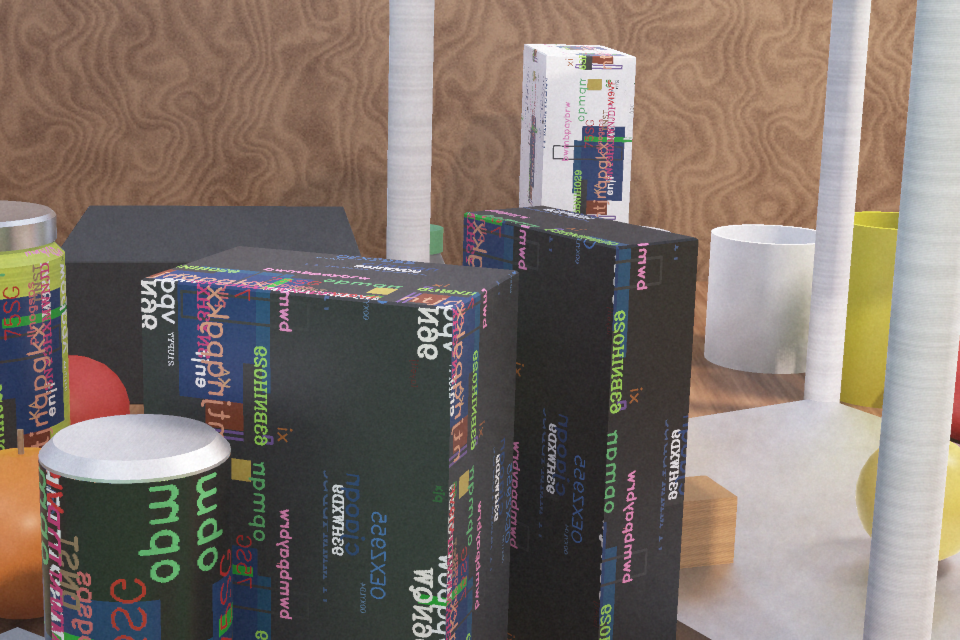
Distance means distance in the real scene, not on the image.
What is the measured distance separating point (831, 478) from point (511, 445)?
347 millimetres

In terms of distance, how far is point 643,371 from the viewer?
559mm

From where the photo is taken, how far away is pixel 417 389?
45.3cm

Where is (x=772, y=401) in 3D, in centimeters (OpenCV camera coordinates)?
(18.7, 5.2, 100.2)

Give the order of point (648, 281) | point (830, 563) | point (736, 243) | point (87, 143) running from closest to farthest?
point (648, 281) < point (830, 563) < point (736, 243) < point (87, 143)

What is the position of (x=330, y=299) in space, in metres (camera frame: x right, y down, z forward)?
(-0.044, -0.006, 0.456)

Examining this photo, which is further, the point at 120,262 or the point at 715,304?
the point at 715,304

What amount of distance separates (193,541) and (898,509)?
0.228 meters

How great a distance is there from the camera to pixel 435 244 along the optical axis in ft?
2.862

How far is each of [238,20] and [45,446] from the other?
3.115ft

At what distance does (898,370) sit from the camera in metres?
0.500

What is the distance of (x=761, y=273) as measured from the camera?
1.058 m

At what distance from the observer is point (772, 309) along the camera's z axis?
1.062 m

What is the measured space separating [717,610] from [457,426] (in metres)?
0.227

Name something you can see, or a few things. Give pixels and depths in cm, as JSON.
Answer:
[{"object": "mug", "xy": [759, 298], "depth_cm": 106.2}]

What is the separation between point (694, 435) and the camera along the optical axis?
0.883 metres

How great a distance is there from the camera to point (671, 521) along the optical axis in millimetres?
583
